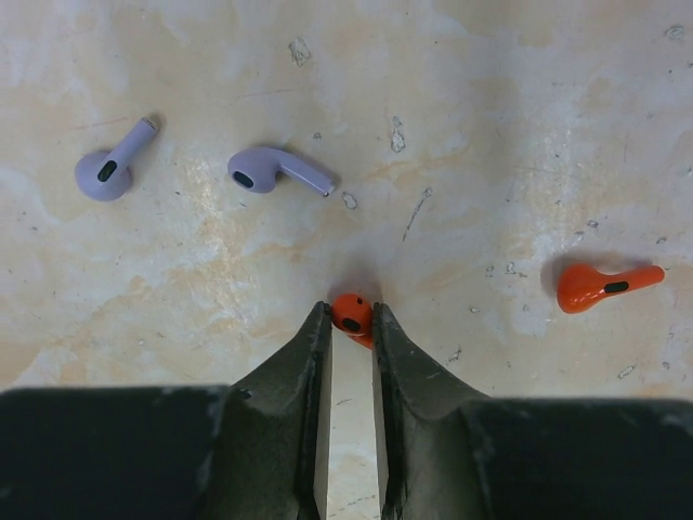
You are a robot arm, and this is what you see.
Which object, the spot at (10,163) or the spot at (502,82), has more distance to the camera? Answer in a sentence.
Answer: The spot at (10,163) is deeper.
Range to the spot at (418,255)? Answer in a sentence.
Answer: It's 0.143 meters away.
how far apart the spot at (321,114) and the spot at (418,255)
Tell me briefly.
Answer: Estimated: 0.055 meters.
Which has more distance from the camera: the spot at (505,354) or the spot at (317,88)? Answer in a sentence.
Answer: The spot at (505,354) is farther.
which is nearer, the spot at (321,114) or the spot at (180,444)
Answer in a sentence.
Answer: Pretty sure it's the spot at (180,444).
